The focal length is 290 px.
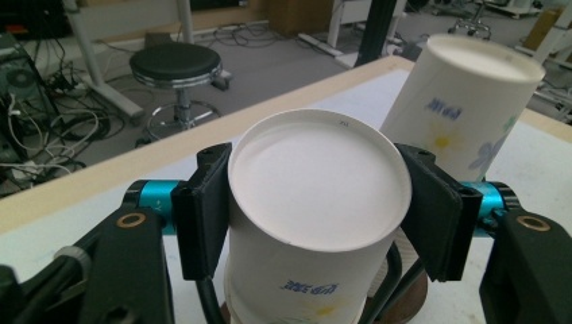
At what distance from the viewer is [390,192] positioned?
9.0cm

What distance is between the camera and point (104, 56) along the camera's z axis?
190.5 cm

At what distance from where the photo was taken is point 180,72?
976 mm

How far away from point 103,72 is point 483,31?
339.5 centimetres

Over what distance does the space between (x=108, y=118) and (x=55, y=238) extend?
4.412ft

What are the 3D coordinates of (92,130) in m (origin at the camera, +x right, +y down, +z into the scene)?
(-0.888, -0.144, 1.332)

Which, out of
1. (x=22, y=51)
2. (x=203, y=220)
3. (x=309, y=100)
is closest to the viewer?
(x=203, y=220)

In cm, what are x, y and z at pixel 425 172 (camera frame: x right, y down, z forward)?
(4.1, 0.3, 8.5)

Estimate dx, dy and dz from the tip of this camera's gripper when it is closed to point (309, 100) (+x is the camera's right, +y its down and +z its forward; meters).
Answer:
(0.031, -0.108, 0.399)

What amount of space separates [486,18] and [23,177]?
14.976 ft

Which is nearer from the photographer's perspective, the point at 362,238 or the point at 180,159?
the point at 362,238

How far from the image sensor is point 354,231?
8.0cm

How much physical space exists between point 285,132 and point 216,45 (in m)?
2.329

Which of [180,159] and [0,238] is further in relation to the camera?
[180,159]

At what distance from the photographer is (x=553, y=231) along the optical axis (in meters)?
0.063

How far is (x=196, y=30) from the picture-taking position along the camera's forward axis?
2.378 meters

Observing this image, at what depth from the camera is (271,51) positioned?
2.216 meters

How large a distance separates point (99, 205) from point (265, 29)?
101.63 inches

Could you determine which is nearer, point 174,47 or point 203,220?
point 203,220

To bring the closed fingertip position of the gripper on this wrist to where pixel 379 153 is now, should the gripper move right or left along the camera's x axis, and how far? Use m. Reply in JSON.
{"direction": "right", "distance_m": 0.022}

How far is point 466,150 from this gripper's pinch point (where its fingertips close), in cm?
8.4

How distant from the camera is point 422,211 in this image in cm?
8.6

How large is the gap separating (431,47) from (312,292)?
125mm

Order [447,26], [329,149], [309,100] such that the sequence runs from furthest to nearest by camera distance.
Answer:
[447,26] → [309,100] → [329,149]

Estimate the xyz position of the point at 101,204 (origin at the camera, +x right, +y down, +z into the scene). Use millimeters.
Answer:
(-187, 43, 296)

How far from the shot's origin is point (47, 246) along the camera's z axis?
0.258 m

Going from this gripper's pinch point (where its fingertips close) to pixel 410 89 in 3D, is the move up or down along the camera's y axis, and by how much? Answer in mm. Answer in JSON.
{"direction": "up", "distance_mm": 39}
